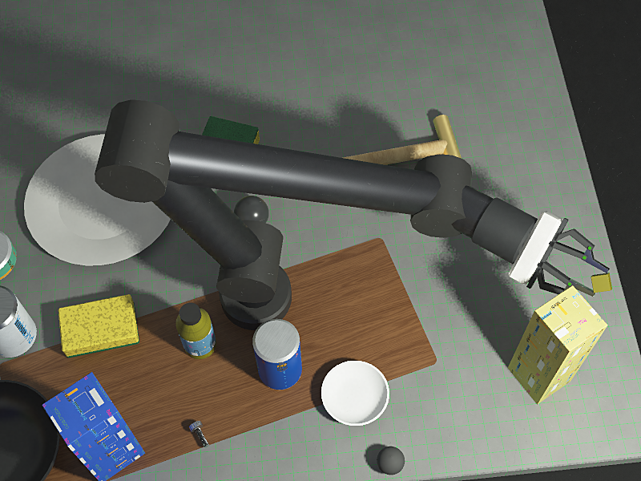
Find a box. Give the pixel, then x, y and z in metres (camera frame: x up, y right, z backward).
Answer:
(93, 428), at (-0.236, -0.285, -1.187)

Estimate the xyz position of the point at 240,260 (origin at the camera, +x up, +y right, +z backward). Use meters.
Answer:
(-0.028, -0.110, -1.309)

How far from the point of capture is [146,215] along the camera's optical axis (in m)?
1.55

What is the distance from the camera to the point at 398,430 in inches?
54.42

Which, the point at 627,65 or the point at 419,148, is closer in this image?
the point at 419,148

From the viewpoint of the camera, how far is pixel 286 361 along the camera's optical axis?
1315mm

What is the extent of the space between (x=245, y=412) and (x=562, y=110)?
0.76m

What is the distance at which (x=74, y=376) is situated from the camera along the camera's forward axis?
1426 millimetres

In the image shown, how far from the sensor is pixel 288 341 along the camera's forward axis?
4.325ft

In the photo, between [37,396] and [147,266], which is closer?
[37,396]

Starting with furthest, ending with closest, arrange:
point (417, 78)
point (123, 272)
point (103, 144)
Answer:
point (417, 78), point (123, 272), point (103, 144)

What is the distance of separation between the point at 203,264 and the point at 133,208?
158 mm

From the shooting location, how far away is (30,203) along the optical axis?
5.095 ft

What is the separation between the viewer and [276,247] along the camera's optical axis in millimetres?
1359

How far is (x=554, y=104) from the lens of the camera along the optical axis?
1.65 meters

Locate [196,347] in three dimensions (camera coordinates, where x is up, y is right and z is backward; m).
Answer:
(-0.158, -0.183, -1.394)

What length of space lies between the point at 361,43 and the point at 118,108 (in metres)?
0.70

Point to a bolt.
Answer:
[196, 429]

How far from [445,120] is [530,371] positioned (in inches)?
18.63
